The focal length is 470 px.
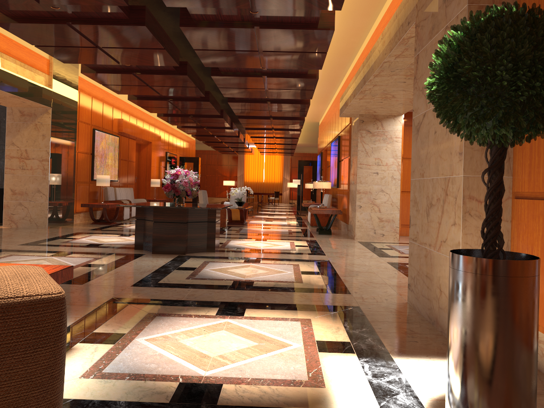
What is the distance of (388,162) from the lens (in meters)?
10.2

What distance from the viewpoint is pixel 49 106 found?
10563 millimetres

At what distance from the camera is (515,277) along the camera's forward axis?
6.72ft

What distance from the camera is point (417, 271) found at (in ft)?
14.0

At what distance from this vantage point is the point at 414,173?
449 centimetres

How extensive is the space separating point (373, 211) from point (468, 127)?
8183mm

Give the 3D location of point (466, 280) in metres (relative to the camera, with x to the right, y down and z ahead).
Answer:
(0.88, 0.43, 2.14)

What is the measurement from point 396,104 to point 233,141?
14606 millimetres

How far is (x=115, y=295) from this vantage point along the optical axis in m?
4.48

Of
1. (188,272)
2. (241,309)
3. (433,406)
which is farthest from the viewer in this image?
(188,272)

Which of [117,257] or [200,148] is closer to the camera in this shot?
[117,257]

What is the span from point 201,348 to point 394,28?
4.21 m

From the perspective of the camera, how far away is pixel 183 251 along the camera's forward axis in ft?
23.8

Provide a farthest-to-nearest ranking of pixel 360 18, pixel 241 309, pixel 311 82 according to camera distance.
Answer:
pixel 311 82 > pixel 360 18 > pixel 241 309

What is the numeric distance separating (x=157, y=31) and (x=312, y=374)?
19.7ft

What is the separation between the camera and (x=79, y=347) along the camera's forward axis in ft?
9.97

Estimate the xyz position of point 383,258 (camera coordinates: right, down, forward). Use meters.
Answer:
(1.77, 1.17, 7.46)

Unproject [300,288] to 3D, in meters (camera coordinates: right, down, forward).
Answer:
(0.31, 1.11, 5.07)

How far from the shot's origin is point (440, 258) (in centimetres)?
367

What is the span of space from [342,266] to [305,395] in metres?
4.25

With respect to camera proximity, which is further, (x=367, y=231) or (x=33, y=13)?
(x=367, y=231)

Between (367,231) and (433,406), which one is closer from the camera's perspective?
(433,406)

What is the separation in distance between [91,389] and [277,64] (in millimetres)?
6866
